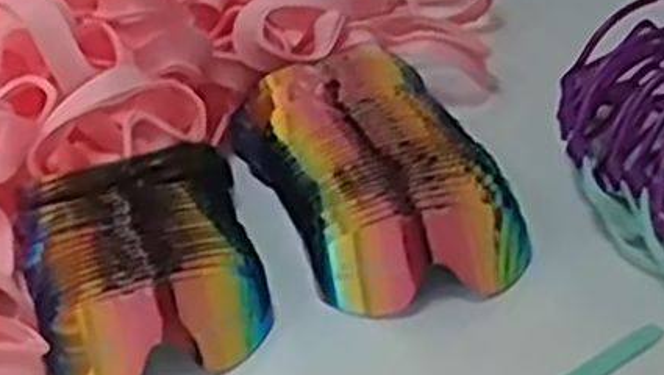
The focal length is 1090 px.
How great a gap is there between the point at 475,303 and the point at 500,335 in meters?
0.02

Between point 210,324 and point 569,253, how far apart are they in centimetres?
21.0

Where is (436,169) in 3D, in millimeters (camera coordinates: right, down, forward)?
(61, -11, 647)

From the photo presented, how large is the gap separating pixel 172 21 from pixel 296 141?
115 millimetres

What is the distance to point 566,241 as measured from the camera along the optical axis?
64.6cm

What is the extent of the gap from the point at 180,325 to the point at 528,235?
20.8cm

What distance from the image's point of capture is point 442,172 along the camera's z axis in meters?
0.65

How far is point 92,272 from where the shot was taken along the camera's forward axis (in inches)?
23.49

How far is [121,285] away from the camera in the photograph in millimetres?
581

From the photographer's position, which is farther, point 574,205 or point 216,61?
point 216,61

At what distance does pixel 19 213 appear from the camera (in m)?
0.66

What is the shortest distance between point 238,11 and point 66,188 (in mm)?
204

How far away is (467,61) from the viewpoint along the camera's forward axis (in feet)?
2.53

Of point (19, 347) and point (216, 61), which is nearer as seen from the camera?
point (19, 347)

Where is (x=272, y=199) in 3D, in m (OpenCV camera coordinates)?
(-0.038, 0.007, 0.698)

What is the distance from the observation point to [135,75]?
26.86 inches

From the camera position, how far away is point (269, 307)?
62.5 centimetres

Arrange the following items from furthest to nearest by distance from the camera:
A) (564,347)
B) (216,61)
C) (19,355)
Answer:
(216,61) > (564,347) > (19,355)

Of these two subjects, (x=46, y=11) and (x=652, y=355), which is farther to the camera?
(x=46, y=11)

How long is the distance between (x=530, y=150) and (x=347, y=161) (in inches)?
4.46

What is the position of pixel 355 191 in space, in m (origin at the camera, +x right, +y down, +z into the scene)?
(0.014, 0.002, 0.657)

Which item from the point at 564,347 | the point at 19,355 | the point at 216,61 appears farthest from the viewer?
the point at 216,61

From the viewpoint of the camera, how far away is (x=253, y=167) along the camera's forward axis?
28.78 inches
